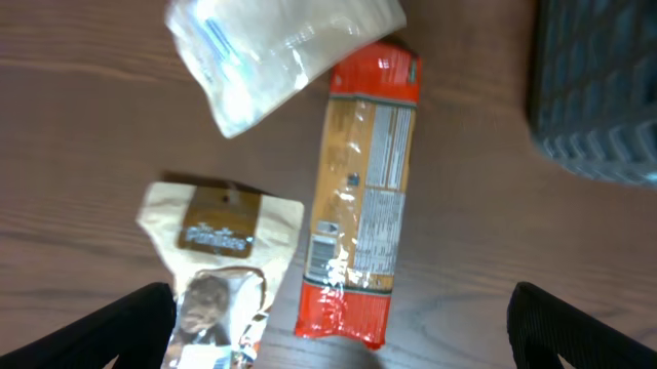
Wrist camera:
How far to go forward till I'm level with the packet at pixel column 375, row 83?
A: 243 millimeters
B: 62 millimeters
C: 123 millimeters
A
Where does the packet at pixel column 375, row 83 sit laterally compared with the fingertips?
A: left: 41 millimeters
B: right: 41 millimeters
B
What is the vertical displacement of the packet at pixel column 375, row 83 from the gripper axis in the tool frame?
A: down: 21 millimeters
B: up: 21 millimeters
B
